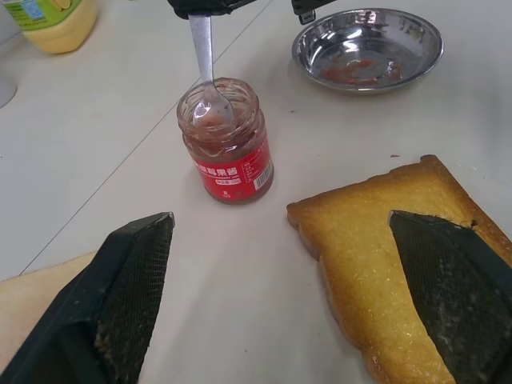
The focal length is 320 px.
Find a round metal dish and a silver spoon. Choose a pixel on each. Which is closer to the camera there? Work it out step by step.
Round metal dish: at (366, 49), depth ~ 33.2 cm
Silver spoon: at (203, 55), depth ~ 19.4 cm
Compare the depths: 19.4 < 33.2
Closer: silver spoon
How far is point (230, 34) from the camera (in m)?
0.406
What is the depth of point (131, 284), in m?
0.069
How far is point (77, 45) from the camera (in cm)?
45.0
